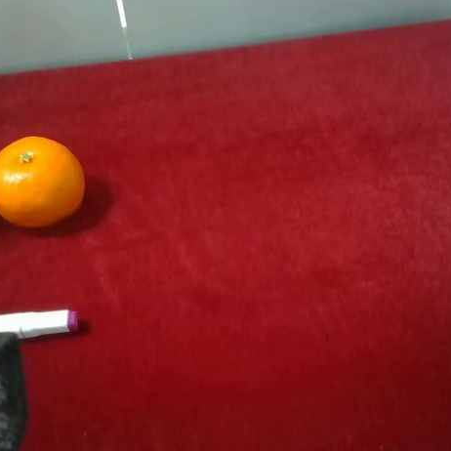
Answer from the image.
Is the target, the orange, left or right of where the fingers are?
Left.
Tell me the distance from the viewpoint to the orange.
About 45.5 cm.
